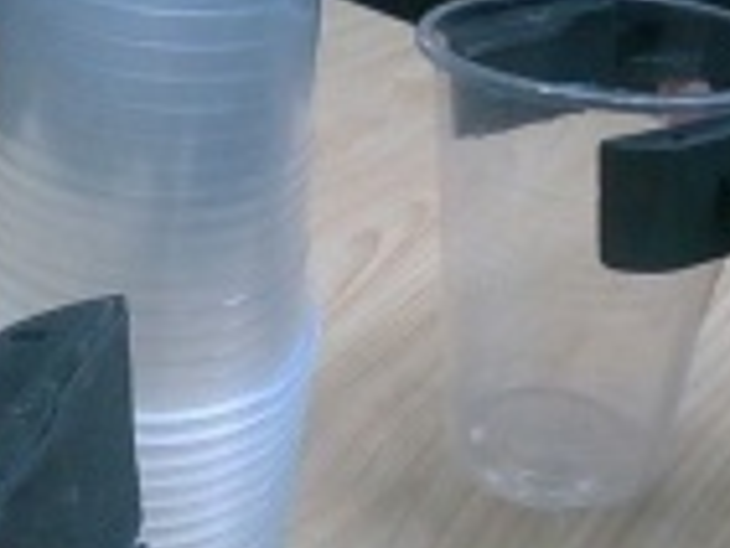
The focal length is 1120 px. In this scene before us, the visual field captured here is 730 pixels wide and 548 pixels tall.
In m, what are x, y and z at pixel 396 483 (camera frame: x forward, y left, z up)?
(0.324, -0.009, -0.061)

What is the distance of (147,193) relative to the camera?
0.177 meters

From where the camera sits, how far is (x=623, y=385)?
0.724 feet

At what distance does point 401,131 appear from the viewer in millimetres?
539

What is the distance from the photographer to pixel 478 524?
1.029 ft

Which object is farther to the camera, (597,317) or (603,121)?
(597,317)

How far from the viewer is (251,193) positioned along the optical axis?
190mm

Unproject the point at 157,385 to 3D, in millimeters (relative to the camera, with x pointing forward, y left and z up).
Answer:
(193, 36, -19)

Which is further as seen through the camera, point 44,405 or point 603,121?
point 603,121

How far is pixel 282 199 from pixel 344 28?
1.565ft

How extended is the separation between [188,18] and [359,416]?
0.200 m

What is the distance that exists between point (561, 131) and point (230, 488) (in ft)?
0.295

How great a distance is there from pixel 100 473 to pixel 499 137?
12.7 cm

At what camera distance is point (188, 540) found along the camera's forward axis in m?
0.212

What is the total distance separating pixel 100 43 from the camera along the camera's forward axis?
0.170 metres

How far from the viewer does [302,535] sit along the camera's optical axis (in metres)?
0.300

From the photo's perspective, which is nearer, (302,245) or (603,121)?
(603,121)

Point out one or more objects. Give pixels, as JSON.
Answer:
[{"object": "single clear cup", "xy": [566, 276]}]
